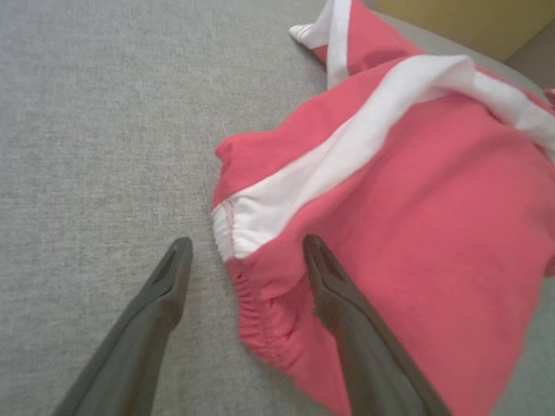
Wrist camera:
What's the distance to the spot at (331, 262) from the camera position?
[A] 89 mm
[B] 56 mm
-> A
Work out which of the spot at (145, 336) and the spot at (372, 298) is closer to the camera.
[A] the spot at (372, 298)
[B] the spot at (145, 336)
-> B
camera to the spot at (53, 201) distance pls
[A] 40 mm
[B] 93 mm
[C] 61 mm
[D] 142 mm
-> B
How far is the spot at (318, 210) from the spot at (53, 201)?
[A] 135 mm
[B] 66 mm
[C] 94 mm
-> C
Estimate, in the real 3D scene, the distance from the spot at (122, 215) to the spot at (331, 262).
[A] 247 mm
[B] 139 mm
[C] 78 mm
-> C
